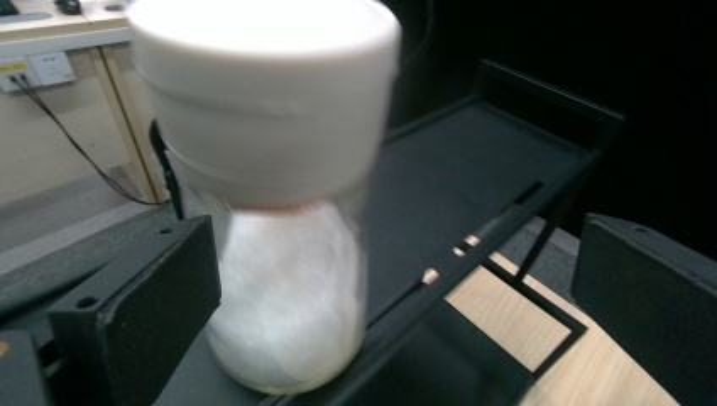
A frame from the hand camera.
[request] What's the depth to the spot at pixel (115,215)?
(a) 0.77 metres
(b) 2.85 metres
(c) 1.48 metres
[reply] c
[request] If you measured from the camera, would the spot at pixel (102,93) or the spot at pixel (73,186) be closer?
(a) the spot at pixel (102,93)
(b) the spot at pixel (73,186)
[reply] a
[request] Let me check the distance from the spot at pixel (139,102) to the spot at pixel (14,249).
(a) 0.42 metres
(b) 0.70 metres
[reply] b
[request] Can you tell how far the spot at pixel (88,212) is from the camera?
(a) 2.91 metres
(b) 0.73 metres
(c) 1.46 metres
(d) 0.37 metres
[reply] c
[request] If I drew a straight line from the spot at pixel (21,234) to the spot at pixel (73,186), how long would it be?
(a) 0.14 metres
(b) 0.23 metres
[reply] b
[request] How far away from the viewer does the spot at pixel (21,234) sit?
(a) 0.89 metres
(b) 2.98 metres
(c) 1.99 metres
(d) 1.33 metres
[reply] d
